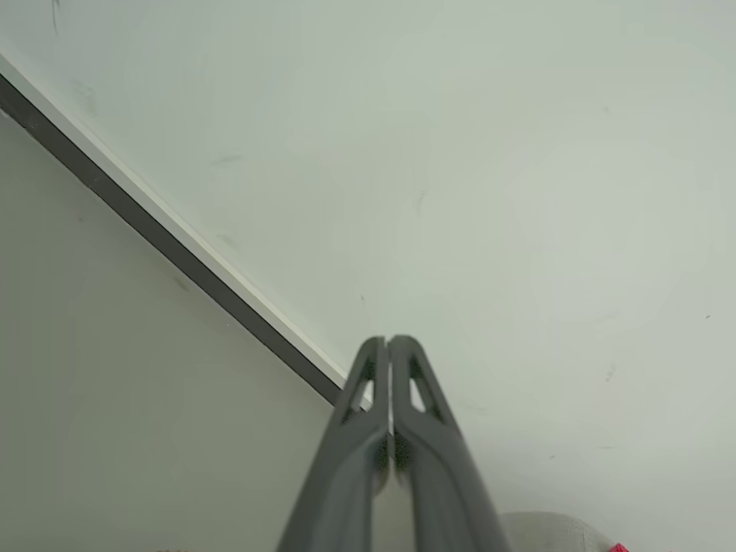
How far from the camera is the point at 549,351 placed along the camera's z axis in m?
0.74

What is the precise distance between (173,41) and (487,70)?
37.7 cm

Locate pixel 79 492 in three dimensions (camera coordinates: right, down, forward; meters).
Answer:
(-0.299, 0.224, 0.473)

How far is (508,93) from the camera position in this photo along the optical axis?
57.0 cm

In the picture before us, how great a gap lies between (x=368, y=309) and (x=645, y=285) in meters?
0.41

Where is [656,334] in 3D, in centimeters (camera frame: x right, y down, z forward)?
(44.2, 8.8, 69.8)

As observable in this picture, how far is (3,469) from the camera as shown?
1.426 feet

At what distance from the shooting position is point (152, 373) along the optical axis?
61.9cm

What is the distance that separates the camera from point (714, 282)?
2.119 feet

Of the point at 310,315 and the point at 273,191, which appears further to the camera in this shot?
the point at 310,315

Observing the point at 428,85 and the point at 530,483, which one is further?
the point at 530,483

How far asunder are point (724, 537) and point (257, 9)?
1269mm

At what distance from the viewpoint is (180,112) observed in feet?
2.07

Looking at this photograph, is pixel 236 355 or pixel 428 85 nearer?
pixel 428 85

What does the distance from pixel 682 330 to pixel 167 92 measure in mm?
797

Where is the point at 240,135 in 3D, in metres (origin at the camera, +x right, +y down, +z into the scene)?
(-0.164, -0.183, 0.638)

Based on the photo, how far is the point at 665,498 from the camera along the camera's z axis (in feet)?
2.85

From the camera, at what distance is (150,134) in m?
0.65

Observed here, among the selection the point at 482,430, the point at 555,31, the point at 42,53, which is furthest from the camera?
the point at 482,430

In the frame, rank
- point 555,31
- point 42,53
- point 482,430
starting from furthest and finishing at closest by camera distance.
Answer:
point 482,430 → point 42,53 → point 555,31

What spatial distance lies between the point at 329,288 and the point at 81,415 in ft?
1.20

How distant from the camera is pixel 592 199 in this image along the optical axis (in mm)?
616

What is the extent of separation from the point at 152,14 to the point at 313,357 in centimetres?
52.2
